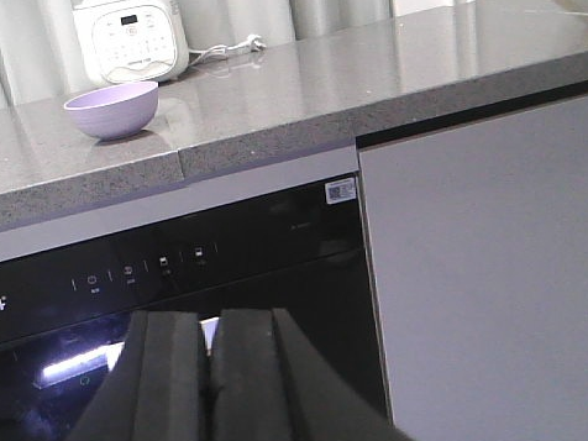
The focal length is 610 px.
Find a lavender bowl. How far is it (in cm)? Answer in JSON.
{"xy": [111, 113], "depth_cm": 79.8}
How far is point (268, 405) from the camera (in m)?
0.09
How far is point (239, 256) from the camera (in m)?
0.81
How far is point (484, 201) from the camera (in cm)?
82.9
